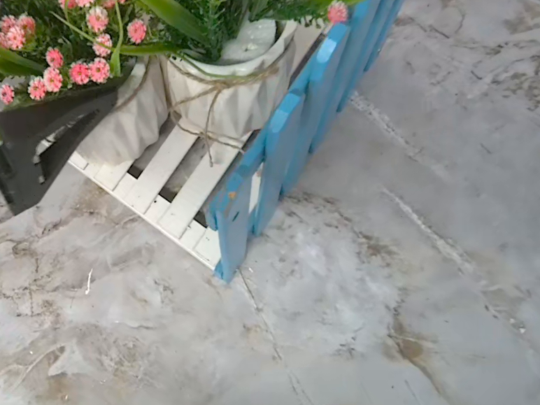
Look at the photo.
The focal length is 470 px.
the spot at [537, 80] depth: 0.41 m
the spot at [496, 61] camera depth: 0.41 m
the spot at [428, 296] depth estimate: 0.36 m
the spot at [147, 282] camera distance: 0.34 m
